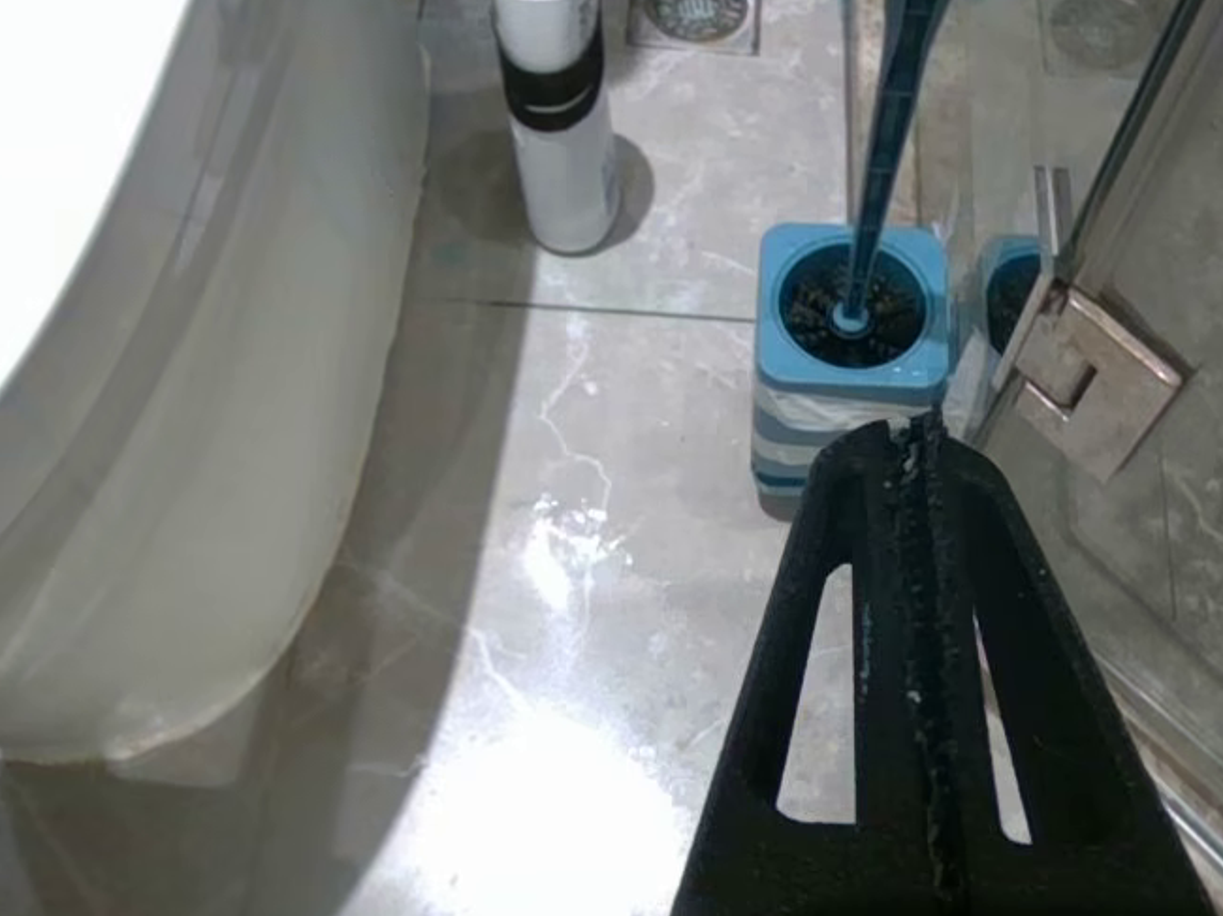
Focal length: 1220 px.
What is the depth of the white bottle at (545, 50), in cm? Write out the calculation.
Actual span: about 5.8 cm
Edges: (501, 57), (603, 41)
Span in pixels = sqrt((603 - 501)^2 + (57 - 41)^2) = 103 px
Depth = focal length * actual span / span in pixels = 1220 * 5.8 / 103 = 68.7 cm
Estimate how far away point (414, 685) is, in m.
0.718
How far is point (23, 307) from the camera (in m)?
0.347
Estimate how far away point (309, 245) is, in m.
0.648
